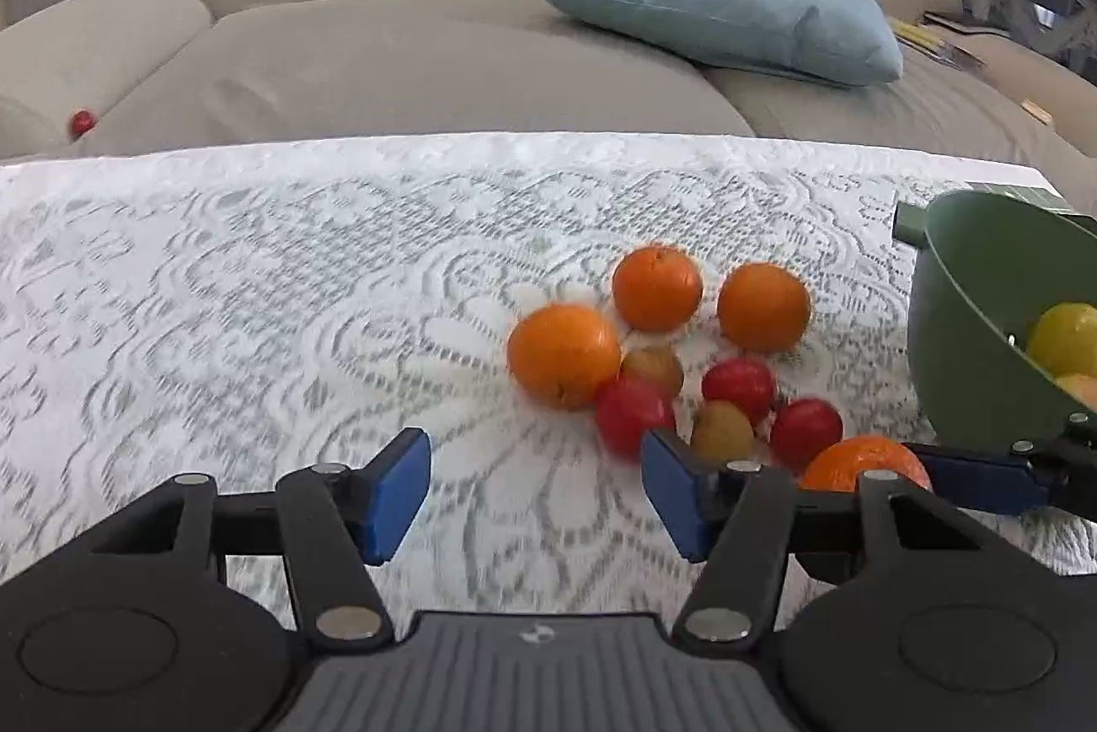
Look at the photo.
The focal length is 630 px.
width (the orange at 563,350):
4.2 cm
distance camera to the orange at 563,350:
24.0 cm
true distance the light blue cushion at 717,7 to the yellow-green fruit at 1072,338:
56.9 cm
